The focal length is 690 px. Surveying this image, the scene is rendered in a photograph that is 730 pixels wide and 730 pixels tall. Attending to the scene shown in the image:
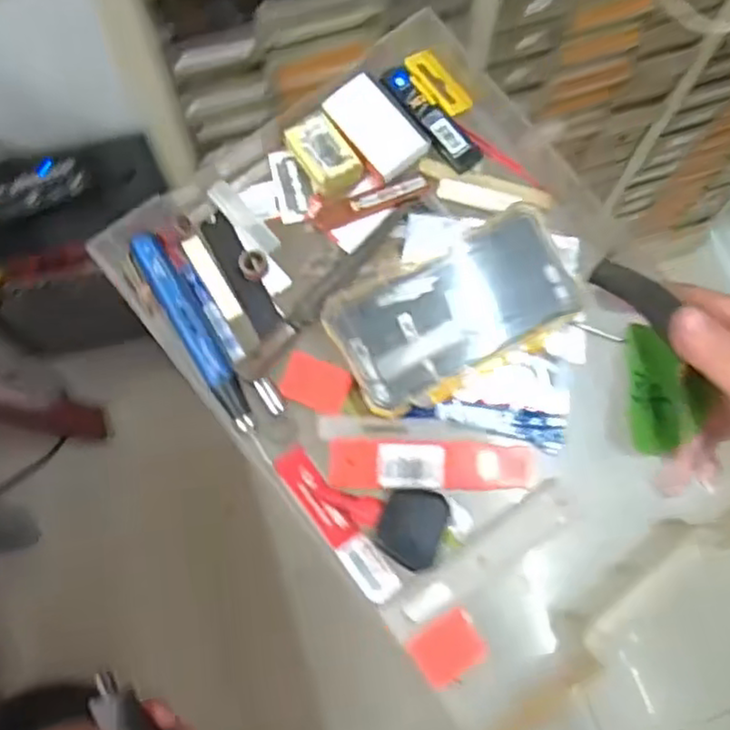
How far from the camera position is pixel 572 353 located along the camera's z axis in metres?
0.390

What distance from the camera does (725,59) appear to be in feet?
2.192

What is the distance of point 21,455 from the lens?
3.882ft

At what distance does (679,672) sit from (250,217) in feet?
3.046

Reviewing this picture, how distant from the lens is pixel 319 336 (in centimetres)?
37.7

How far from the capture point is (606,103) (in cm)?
70.0

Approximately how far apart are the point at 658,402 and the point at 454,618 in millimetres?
163

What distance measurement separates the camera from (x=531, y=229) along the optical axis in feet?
1.261

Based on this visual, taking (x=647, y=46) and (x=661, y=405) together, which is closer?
(x=661, y=405)

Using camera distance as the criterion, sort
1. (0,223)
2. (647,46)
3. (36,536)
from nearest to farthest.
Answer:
(647,46)
(0,223)
(36,536)

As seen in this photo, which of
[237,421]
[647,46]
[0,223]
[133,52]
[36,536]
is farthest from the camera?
[36,536]

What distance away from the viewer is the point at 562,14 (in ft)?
1.860

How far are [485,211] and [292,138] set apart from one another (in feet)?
0.387

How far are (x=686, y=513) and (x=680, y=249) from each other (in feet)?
3.225

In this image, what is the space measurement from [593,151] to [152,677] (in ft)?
3.185

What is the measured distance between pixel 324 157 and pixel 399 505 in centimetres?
19.5

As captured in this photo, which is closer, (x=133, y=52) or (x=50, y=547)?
(x=133, y=52)

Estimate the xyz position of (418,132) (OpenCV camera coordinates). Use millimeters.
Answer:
(30, -132, 390)

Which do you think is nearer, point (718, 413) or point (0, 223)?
point (718, 413)

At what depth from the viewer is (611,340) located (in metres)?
0.388

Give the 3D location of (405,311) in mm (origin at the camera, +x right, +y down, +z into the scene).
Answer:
(22, -29, 371)

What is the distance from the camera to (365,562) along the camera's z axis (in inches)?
14.02

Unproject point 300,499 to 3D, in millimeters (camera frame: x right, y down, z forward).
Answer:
(-33, 71, 360)
